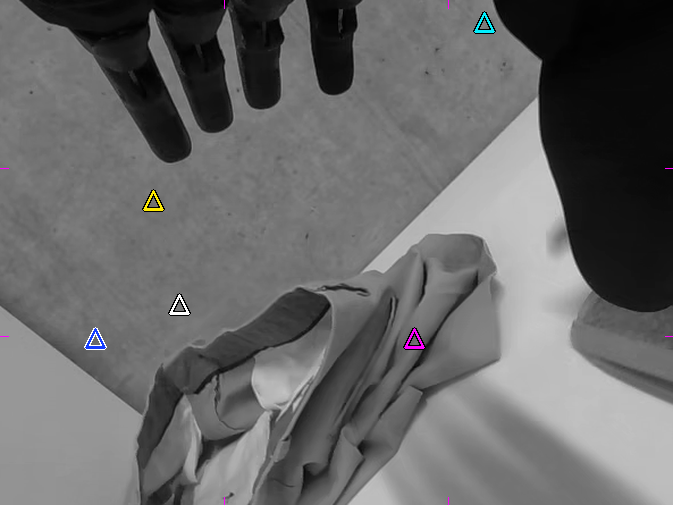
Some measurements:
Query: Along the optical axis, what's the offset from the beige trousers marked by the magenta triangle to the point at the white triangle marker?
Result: 31.2cm
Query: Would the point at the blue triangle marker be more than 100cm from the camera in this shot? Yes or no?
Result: no
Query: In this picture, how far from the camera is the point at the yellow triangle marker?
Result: 62.7cm
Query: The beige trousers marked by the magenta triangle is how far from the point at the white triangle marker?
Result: 42.5cm
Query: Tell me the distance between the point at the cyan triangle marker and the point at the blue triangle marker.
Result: 75.5cm
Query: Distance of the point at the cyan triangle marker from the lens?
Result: 69.8cm
